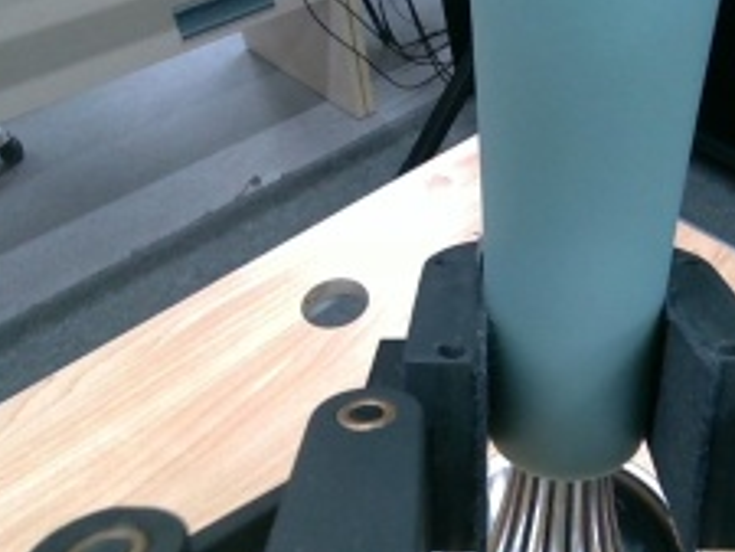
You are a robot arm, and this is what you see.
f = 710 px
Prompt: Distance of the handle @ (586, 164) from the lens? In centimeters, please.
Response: approximately 6.9 cm

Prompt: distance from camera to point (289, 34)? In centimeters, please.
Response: approximately 181.9 cm

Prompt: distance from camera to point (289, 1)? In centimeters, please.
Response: approximately 149.6 cm

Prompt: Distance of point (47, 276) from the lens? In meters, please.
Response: approximately 1.506 m

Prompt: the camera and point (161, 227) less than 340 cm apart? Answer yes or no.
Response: yes

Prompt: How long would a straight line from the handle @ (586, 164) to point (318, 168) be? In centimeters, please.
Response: approximately 159.8 cm

